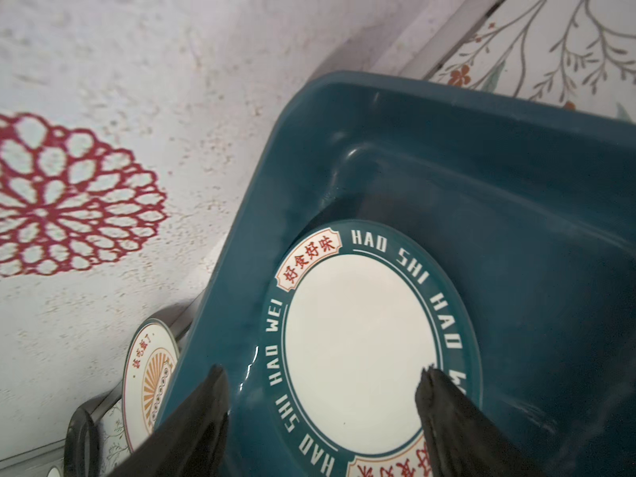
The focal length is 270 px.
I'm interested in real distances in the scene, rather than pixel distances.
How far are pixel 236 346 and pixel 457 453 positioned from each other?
0.226 metres

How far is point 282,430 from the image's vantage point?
0.714ft

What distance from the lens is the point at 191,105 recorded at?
0.657ft

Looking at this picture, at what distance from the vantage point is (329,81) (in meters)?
0.164

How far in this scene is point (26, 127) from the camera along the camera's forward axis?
0.171 metres

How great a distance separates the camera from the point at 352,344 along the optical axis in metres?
0.199

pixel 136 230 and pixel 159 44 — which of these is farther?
pixel 136 230

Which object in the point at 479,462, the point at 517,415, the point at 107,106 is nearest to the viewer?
the point at 479,462

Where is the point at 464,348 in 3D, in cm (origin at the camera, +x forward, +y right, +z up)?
(14.8, 8.3, -5.7)

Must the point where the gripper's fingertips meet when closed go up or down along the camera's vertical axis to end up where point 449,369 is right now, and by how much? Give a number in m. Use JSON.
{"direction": "down", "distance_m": 0.024}

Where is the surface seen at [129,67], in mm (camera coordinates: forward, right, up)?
(168, -117, 100)

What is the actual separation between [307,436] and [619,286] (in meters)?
0.213

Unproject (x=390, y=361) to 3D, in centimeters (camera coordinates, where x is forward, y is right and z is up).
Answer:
(18.0, 4.9, -7.7)

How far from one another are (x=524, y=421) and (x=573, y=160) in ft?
0.426

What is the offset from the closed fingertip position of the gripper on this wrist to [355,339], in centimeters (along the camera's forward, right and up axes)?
(10.3, 2.6, -2.1)

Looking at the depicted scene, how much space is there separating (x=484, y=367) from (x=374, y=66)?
23.5 cm

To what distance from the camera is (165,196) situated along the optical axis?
255mm

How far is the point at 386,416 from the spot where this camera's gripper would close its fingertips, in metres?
0.109

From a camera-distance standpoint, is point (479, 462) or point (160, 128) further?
point (160, 128)

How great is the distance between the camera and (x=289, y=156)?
20.1cm

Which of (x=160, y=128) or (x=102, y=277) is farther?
(x=102, y=277)

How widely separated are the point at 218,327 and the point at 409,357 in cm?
16.1

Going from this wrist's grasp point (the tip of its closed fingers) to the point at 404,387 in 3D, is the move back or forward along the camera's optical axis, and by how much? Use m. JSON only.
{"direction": "forward", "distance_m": 0.075}

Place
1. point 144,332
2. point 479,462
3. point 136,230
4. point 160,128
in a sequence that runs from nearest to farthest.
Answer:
point 479,462
point 160,128
point 136,230
point 144,332

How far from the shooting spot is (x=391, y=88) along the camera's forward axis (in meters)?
0.137

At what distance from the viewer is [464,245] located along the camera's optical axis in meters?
0.169

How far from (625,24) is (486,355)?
19.0cm
